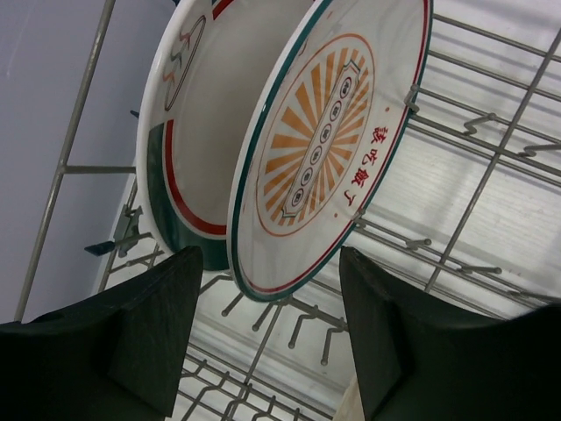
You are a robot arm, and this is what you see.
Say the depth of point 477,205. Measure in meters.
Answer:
0.303 m
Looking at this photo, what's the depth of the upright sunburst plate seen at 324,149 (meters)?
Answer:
0.212 m
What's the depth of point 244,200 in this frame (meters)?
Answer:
0.141 m
